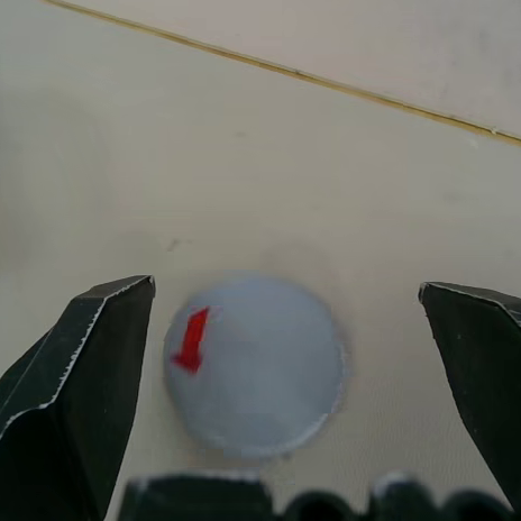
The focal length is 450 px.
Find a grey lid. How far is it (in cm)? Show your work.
Location: (257, 365)
Edge pixels: (164, 367), (346, 367)
Span in the image = 346 - 164 = 182 px
Actual span ~ 5.1 cm
Depth = focal length * actual span / span in the image = 450 * 5.1 / 182 = 12.6 cm
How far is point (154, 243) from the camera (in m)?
0.150
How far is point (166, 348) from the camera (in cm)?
12.6
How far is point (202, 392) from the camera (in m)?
0.119
